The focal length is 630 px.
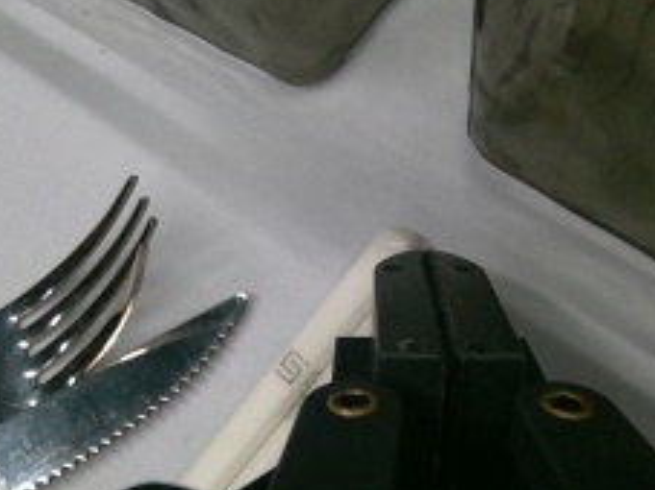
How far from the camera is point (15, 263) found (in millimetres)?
134

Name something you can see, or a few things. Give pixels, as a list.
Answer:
- white stick (307, 373)

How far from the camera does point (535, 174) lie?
11.3 centimetres

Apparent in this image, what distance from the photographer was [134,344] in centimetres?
12.2

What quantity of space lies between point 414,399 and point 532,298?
49mm

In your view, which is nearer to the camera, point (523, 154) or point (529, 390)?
point (529, 390)

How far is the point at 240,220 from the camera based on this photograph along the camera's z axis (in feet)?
0.422

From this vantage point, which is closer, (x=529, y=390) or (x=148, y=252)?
(x=529, y=390)

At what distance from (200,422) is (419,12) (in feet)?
0.325

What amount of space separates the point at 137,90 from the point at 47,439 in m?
0.078

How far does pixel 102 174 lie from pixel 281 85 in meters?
0.044

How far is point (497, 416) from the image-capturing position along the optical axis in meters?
0.070

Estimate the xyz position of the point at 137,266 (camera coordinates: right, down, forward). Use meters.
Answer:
(-0.037, 0.004, 0.125)

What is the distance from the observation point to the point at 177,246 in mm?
129

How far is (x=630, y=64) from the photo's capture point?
7.7cm

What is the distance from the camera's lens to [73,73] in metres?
0.153

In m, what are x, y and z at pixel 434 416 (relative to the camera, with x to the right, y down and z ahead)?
(0.012, 0.020, 0.071)

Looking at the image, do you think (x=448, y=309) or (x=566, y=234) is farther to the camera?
(x=566, y=234)
